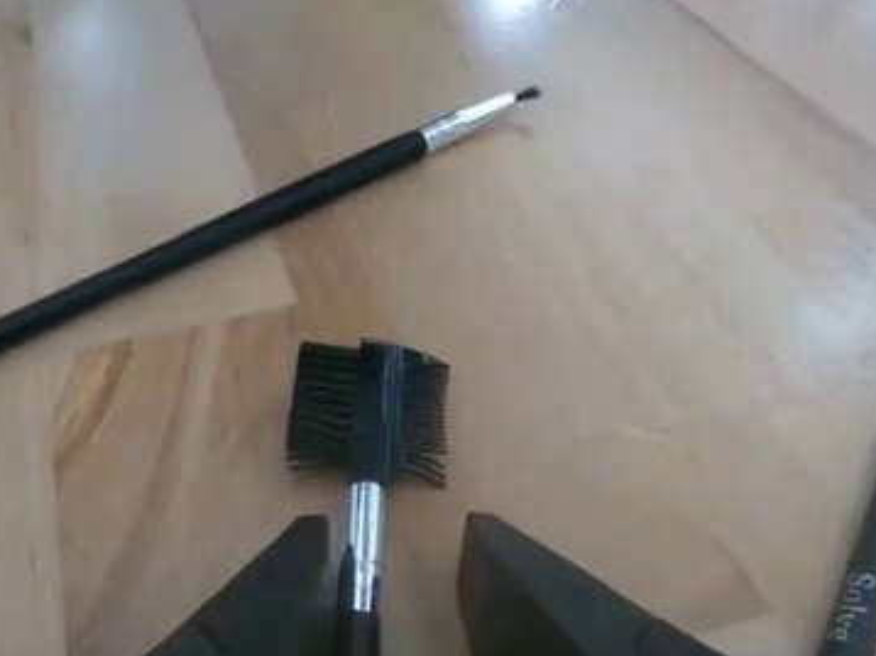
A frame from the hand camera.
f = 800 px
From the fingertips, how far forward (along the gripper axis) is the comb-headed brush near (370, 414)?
0.8 inches

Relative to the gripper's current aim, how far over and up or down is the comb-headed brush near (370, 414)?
left: 0.2 inches, up: 0.5 inches

